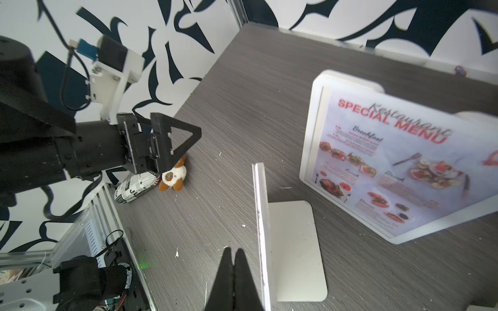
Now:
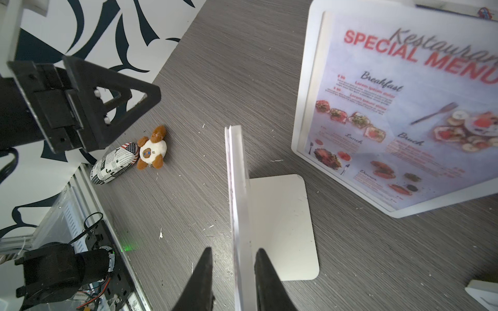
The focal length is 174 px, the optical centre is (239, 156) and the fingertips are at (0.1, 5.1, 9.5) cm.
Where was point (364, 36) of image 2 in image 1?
[352, 104]
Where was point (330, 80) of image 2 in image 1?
[330, 128]
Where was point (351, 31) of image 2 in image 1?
[343, 100]
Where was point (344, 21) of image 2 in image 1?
[337, 93]
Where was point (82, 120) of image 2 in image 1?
[160, 153]
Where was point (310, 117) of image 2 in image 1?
[315, 153]
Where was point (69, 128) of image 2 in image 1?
[147, 157]
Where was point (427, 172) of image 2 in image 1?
[412, 203]
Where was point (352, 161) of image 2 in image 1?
[352, 191]
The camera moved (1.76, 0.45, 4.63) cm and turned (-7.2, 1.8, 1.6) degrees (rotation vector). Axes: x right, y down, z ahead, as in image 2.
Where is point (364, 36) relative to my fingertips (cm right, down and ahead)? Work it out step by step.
Same point in image 1: (352, 104)
Lens distortion: small, but non-square pixels can throw off triangulation
Depth by eye ≈ 11.5 cm
Right of the camera ≈ 8.3 cm
Down from the camera ≈ -7.4 cm
Offset = (right, down, depth) − fingertips = (8.3, -7.4, 11.5) − (0.1, 5.1, 9.5) = (8.2, -12.5, 2.0) cm
Between the fingers? no
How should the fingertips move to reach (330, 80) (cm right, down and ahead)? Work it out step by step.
Same point in image 1: (330, 128)
Lens distortion: small, but non-square pixels can throw off triangulation
Depth by eye ≈ 15.4 cm
Right of the camera ≈ 8.1 cm
Down from the camera ≈ -6.3 cm
Offset = (right, down, depth) − fingertips = (8.1, -6.3, 15.4) − (0.1, 5.1, 9.5) = (8.0, -11.4, 5.9) cm
Between the fingers? no
